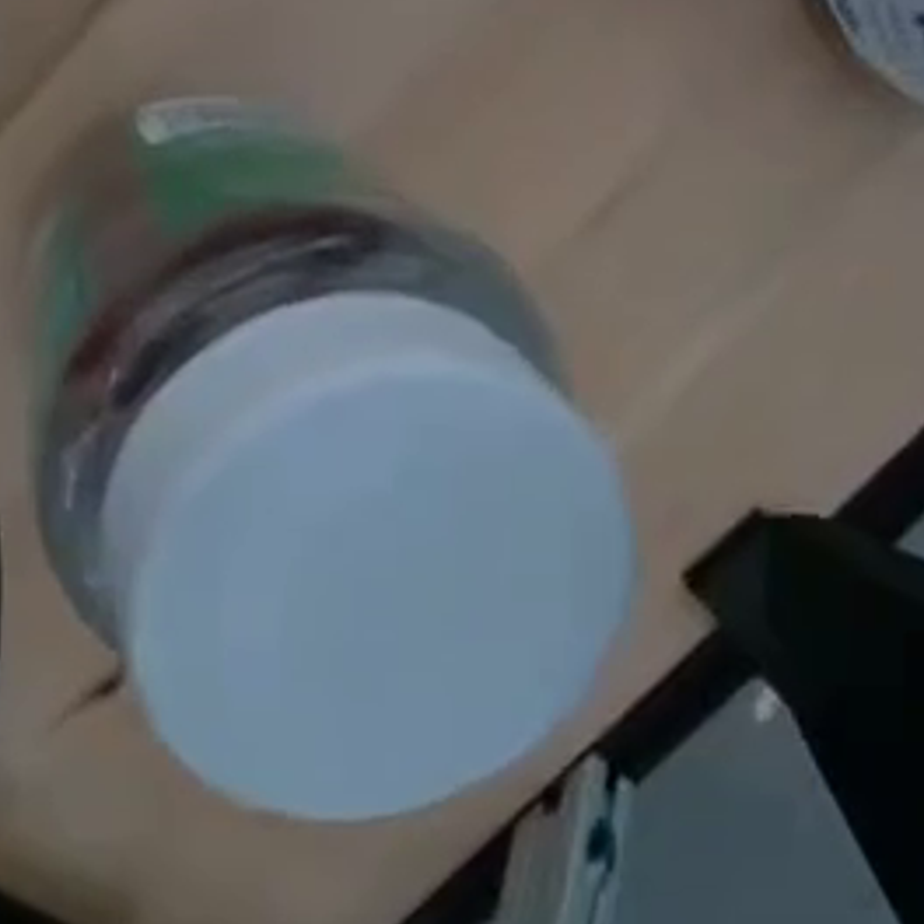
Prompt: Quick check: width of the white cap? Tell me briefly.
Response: About 5.0 centimetres, judging by the image.

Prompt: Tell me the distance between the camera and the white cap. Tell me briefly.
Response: About 10.8 centimetres.

